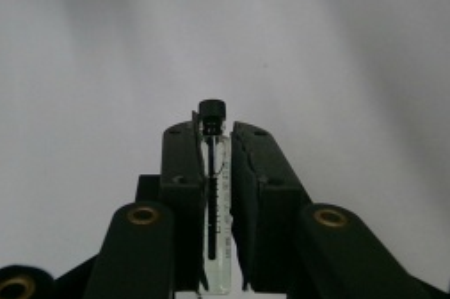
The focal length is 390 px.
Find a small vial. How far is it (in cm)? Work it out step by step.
Location: (214, 141)
Edges: (215, 100), (215, 294)
Size in pixels = 294 − 100 = 194 px
Physical size ≈ 4.5 cm
Distance from the camera = focal length × physical size ÷ size in pixels = 390 × 4.5 ÷ 194 = 9.0 cm
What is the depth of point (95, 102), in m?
0.214
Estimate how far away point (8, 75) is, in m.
0.232
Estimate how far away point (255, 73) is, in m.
0.203
